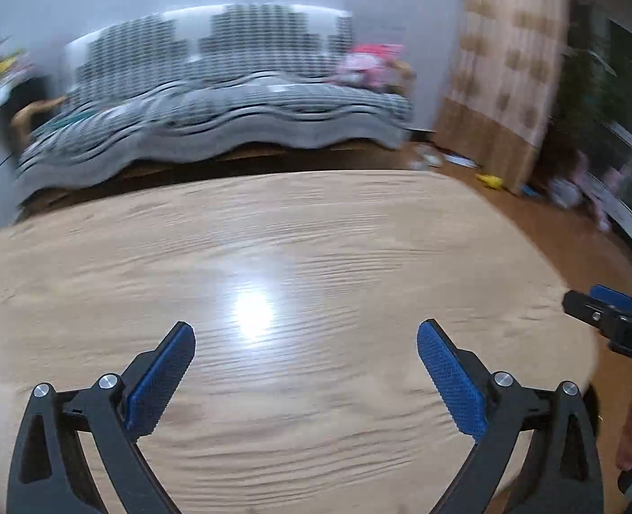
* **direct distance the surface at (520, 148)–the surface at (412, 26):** 1.16 meters.
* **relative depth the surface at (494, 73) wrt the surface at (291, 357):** 1.12 meters.
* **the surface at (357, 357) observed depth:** 0.24 meters.
